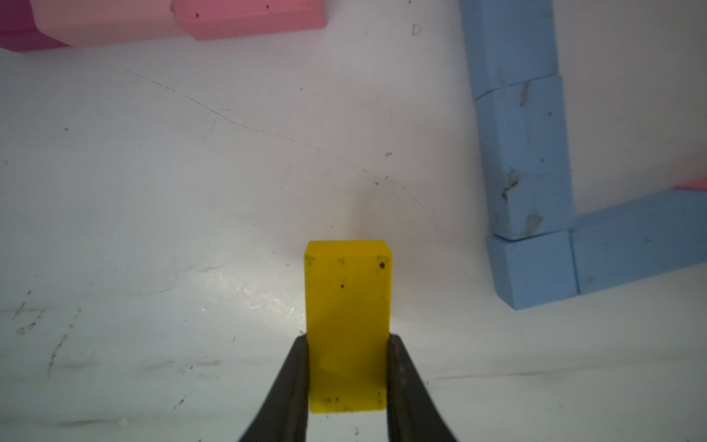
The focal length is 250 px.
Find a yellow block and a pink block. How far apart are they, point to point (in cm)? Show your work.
Yellow block: at (347, 267), depth ~ 7.9 cm
Pink block: at (212, 19), depth ~ 9.9 cm
Gap across the image ~ 10.4 cm
Depth gap = 9.9 - 7.9 = 2.0 cm
Straight-line distance = sqrt(gap across the image**2 + depth gap**2) = sqrt(10.4**2 + 2.0**2) = 10.6 cm
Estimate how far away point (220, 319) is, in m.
0.133
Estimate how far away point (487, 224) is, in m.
0.124
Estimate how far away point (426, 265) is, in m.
0.128
